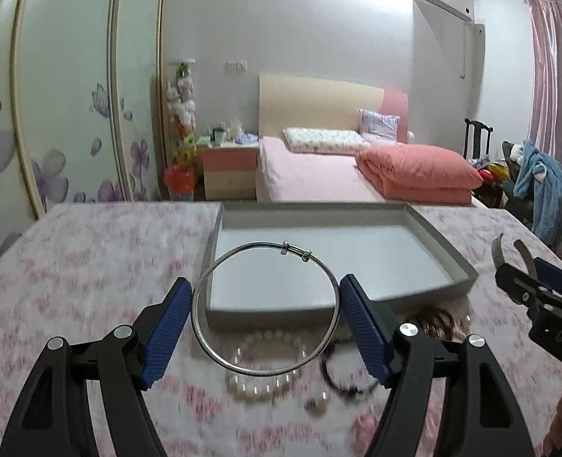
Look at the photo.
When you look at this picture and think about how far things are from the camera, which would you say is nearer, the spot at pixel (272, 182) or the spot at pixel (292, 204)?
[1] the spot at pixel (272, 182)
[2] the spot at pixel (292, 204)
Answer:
2
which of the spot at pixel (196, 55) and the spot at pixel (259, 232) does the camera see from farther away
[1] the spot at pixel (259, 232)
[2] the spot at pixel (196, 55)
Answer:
2
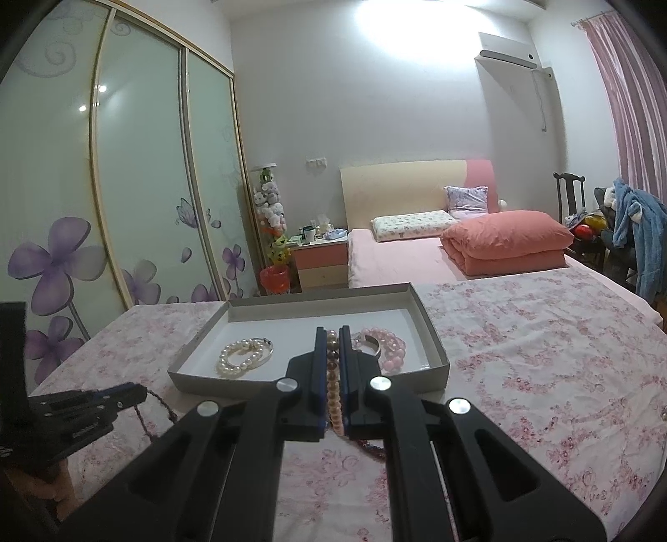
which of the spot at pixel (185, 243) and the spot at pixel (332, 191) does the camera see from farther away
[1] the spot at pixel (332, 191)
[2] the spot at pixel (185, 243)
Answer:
1
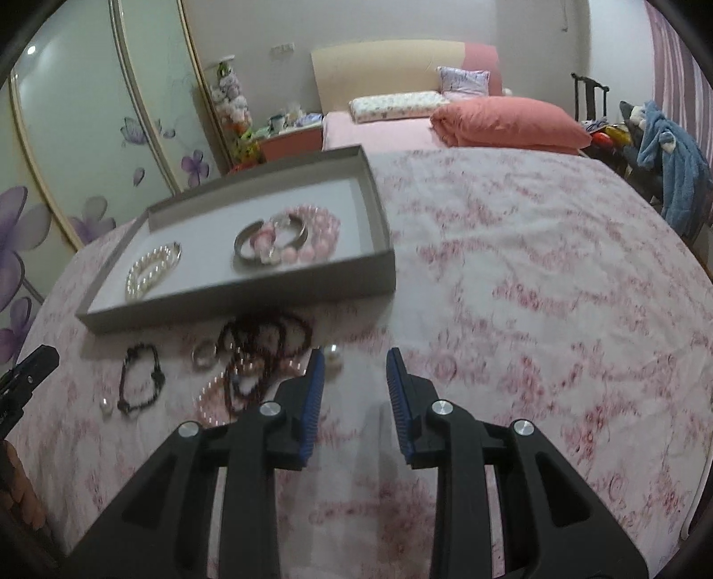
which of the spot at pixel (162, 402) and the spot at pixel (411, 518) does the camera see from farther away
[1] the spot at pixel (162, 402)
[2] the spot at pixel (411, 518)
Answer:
1
